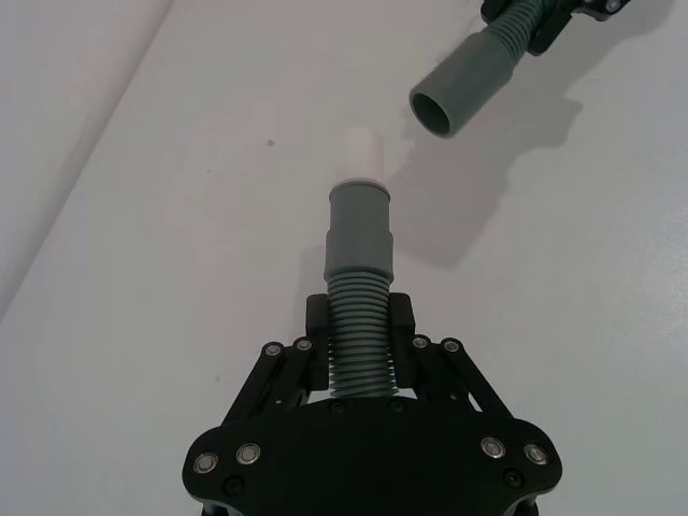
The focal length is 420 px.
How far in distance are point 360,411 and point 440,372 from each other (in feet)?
0.13

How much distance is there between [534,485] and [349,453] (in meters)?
0.04

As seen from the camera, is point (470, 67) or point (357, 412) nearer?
point (357, 412)

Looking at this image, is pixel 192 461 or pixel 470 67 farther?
pixel 470 67

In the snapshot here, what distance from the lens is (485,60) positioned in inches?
6.30

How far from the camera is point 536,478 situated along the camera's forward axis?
9.2 cm

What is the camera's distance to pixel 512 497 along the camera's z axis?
88 millimetres

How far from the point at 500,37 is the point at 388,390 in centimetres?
14.1

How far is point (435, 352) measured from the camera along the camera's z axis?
0.14 m

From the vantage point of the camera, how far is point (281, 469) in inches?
3.70

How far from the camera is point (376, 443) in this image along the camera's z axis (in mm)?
98

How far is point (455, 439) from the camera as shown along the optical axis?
0.10 metres

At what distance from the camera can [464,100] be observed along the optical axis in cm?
15.8

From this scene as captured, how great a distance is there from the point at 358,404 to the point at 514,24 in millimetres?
156

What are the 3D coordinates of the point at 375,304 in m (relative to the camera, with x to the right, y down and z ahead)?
(0.012, 0.016, 0.154)

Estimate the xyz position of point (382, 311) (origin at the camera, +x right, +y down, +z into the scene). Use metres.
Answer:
(0.014, 0.019, 0.154)

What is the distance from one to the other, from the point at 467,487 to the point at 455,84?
13.3 cm

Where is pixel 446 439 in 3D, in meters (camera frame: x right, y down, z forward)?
(0.025, 0.042, 0.099)

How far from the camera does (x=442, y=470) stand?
9.3 cm

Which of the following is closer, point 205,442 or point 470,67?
point 205,442
